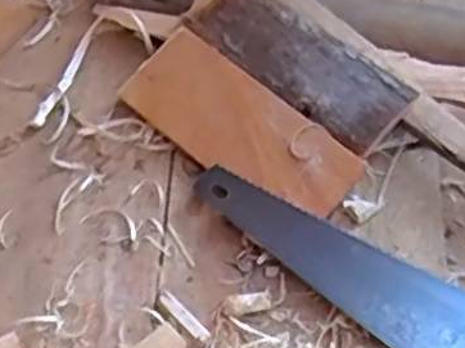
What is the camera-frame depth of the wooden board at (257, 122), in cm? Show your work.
Opposite edges: (143, 62), (339, 204)
Physical size across the view ≈ 22.7 cm
Size in the image = √((339 − 143)² + (204 − 62)²) = 242 px
Focal length ≈ 790 px
Depth = focal length × physical size ÷ size in the image = 790 × 22.7 ÷ 242 = 74.1 cm
